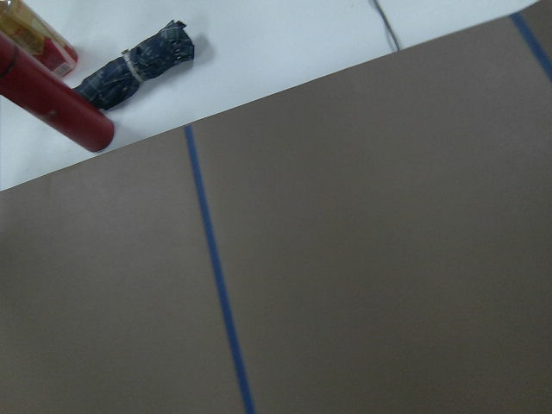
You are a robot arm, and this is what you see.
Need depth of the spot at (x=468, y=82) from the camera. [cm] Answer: Roughly 42.9cm
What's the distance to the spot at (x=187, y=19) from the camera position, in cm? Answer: Roughly 67.5cm
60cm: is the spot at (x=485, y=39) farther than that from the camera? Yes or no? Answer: No
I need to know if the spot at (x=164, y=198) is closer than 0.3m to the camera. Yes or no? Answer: No
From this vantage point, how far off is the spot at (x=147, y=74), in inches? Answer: Roughly 24.9in
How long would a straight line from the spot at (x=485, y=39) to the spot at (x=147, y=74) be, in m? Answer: Roughly 0.475m
